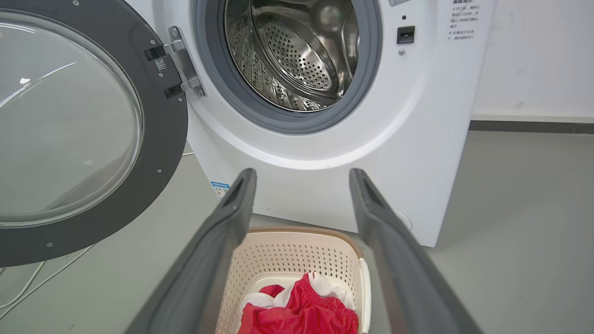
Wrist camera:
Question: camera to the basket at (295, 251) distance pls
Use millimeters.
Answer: Depth: 544 mm.

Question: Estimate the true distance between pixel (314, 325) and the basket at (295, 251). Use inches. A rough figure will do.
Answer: I get 6 in.

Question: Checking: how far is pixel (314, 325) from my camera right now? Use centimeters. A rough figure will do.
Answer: It's 42 cm away.

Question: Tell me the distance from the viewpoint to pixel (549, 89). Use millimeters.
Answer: Estimated at 735 mm.

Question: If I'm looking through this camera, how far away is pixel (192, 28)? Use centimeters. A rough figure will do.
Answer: About 44 cm from the camera.

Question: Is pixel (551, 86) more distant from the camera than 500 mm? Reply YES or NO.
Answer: YES

